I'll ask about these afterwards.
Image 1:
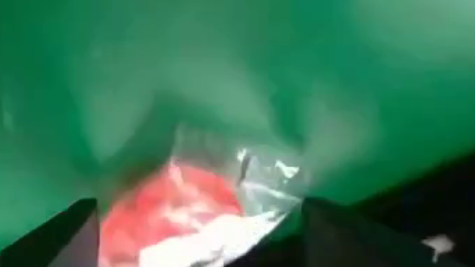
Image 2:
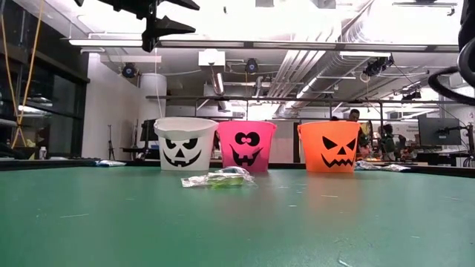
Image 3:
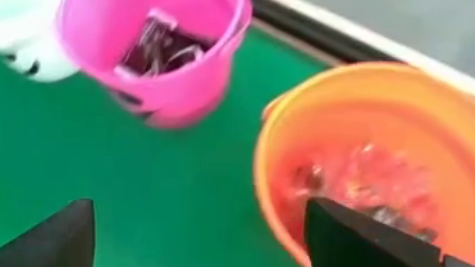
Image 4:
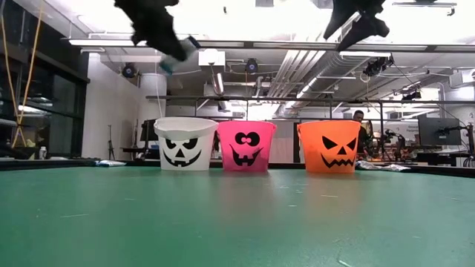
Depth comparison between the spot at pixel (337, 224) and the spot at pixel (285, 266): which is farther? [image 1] The spot at pixel (285, 266).
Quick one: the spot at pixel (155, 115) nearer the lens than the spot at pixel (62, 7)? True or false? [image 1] False.
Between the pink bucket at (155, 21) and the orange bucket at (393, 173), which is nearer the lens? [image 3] The orange bucket.
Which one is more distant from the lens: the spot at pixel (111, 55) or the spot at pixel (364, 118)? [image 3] The spot at pixel (111, 55).
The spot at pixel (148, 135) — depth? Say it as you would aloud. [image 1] Ten centimetres.
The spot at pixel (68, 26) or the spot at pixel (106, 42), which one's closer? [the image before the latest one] The spot at pixel (68, 26).
